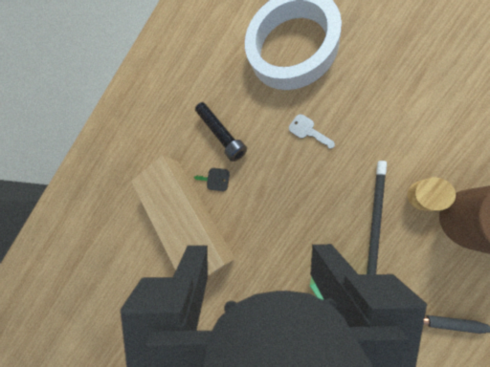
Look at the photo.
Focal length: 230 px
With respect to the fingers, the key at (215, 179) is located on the left.
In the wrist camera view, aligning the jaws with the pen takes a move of 11 centimeters right and 1 centimeter up.
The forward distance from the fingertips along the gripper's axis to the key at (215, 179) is 13 centimeters.
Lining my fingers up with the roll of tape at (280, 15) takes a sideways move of 4 centimeters right.
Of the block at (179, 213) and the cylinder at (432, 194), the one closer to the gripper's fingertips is the block.
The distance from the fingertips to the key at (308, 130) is 15 centimeters.
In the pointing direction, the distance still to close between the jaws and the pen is 6 centimeters.
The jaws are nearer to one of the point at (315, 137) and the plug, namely the point at (315, 137).
